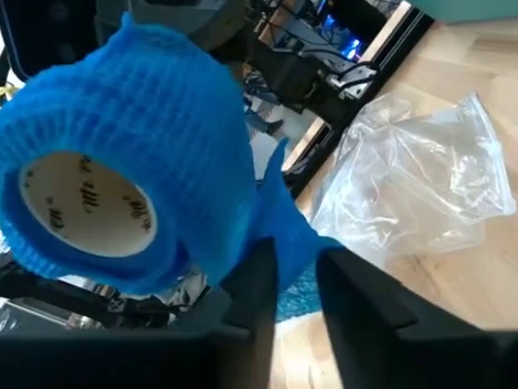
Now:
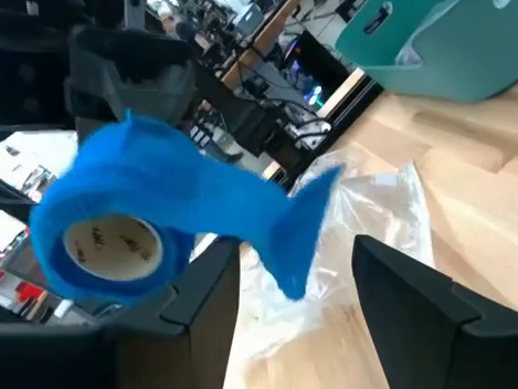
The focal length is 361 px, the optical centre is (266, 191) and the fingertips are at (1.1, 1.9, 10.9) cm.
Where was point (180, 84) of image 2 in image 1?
[218, 2]
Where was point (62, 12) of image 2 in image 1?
out of view
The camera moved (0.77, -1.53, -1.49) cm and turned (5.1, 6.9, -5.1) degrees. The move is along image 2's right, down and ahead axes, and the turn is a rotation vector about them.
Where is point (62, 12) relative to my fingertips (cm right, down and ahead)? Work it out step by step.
Match in image 1: out of view, so can't triangulate
Depth ≈ 24.1 cm
Right of the camera ≈ -13.8 cm
Down from the camera ≈ -12.1 cm
From the fingertips = (right, down, depth) - fingertips = (-13.8, -12.1, 24.1) - (1.1, 1.9, 10.9) = (-14.9, -14.0, 13.2) cm
Between the fingers? no
